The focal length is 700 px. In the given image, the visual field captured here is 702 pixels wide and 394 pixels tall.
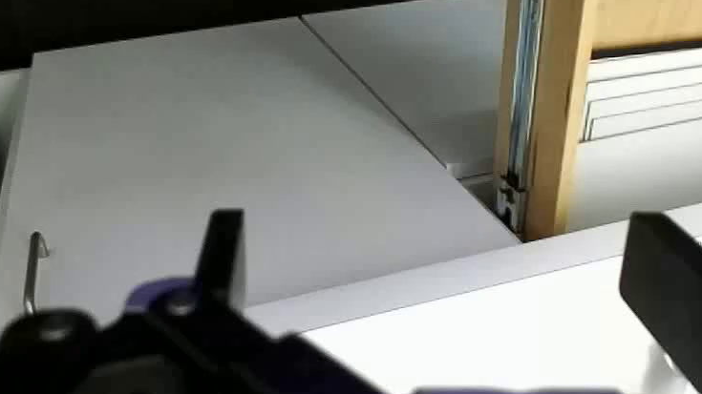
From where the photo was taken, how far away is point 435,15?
1.15 m

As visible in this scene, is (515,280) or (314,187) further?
(314,187)

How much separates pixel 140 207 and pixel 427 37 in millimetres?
569

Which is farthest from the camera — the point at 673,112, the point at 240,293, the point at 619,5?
the point at 673,112

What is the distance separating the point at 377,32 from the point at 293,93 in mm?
260

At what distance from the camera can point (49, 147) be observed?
30.41 inches

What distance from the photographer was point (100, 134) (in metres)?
0.80

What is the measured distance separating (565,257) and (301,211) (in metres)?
0.23

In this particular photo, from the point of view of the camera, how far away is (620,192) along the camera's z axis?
0.70 meters

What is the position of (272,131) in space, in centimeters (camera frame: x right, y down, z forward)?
(-9.0, -7.6, 79.6)

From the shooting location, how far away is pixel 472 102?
84.2cm

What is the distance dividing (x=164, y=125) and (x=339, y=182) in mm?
259

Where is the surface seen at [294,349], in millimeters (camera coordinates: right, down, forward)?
(-8, 21, 97)

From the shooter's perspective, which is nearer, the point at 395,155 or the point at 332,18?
the point at 395,155

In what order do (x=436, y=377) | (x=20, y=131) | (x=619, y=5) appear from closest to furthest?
(x=436, y=377) → (x=619, y=5) → (x=20, y=131)

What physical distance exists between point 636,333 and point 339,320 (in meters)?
0.27

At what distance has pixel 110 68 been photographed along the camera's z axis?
3.282ft

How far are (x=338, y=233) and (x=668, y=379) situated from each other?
0.30 meters

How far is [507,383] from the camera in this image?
569 mm

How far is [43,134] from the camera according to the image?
808 millimetres

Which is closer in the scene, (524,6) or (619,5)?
(524,6)

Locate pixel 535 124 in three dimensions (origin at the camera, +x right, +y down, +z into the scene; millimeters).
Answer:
(153, -62, 598)

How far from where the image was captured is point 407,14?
1.16 m
